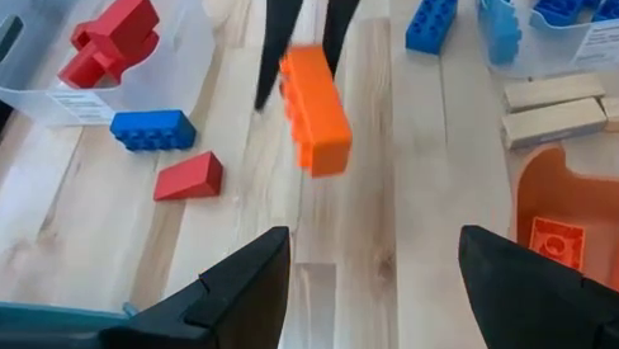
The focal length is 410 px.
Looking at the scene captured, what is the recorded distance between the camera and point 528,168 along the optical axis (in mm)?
226

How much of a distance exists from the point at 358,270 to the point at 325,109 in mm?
144

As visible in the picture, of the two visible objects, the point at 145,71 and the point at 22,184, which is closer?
the point at 145,71

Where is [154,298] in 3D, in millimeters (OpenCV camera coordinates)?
(-117, 94, 318)

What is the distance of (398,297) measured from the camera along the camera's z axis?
0.282 m

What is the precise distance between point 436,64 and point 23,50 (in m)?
0.421

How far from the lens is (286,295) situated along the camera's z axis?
0.100 metres

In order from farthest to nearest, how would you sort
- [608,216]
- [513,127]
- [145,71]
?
1. [145,71]
2. [513,127]
3. [608,216]

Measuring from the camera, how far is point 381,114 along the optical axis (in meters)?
0.362

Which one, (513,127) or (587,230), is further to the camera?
(513,127)

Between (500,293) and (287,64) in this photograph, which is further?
(287,64)

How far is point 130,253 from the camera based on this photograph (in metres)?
0.343

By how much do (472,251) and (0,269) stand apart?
40.3 cm

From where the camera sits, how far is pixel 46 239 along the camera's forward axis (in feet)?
1.201

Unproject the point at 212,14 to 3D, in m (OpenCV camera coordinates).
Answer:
(-0.111, -0.184, 0.479)

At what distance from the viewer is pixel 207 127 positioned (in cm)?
39.4

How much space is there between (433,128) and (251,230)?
173mm

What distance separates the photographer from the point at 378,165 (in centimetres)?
33.7

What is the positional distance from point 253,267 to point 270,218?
0.254 metres

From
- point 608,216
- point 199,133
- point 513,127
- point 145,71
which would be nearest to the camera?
point 608,216

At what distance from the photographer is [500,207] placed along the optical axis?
0.298 meters

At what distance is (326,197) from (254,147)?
0.279 feet

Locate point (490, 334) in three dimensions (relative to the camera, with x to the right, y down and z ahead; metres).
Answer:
(0.040, 0.035, 0.088)
